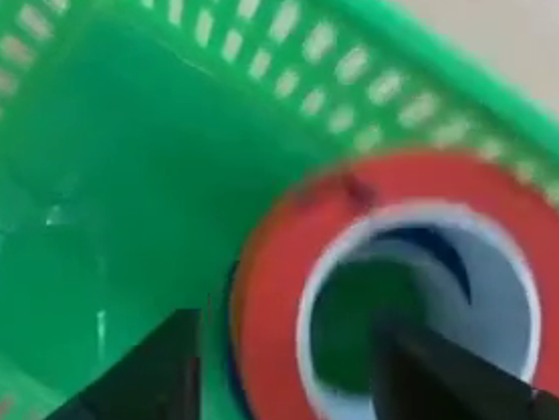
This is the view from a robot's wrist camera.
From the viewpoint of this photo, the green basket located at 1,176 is 0.148 m away.
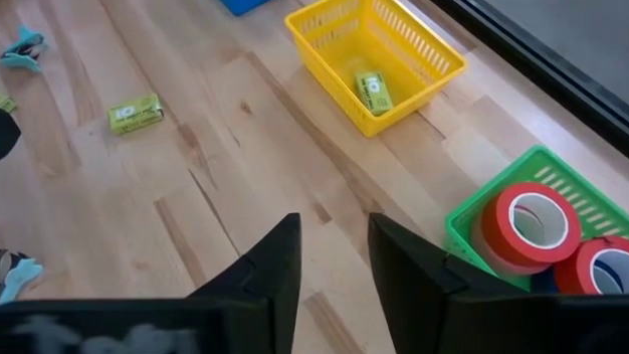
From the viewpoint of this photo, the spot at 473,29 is 0.388 m away.
